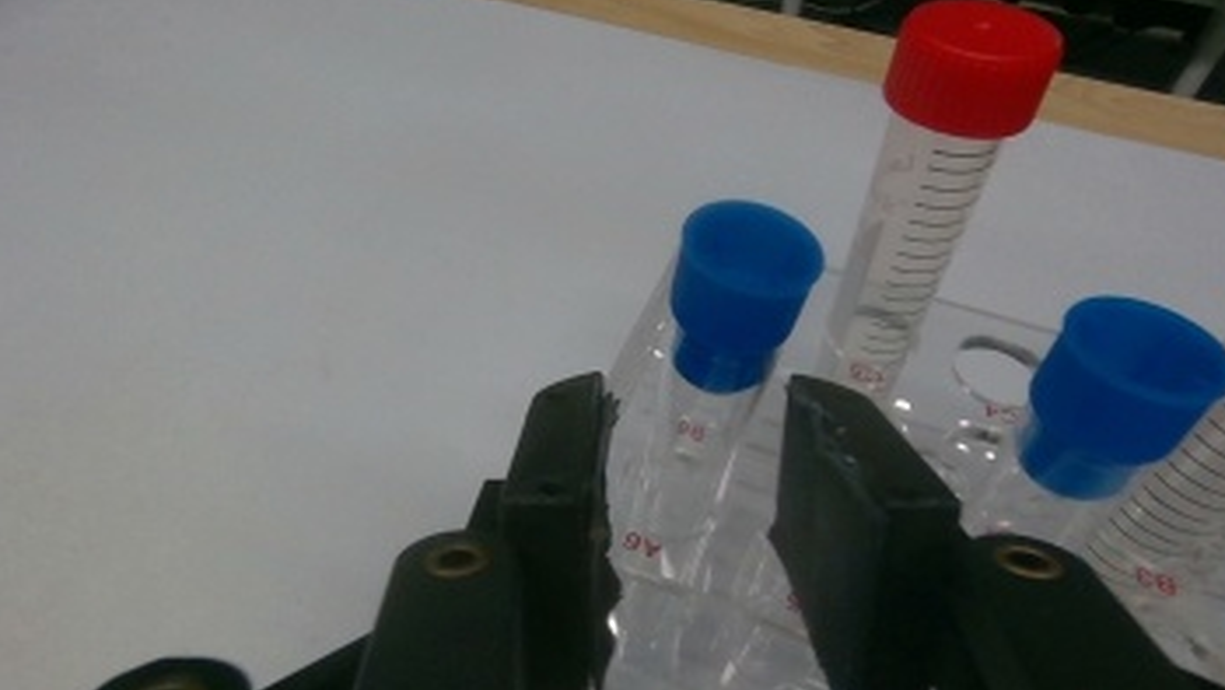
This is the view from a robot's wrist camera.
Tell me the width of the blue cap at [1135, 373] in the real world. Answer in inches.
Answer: 0.6 inches
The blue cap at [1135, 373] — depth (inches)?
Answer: 3.1 inches
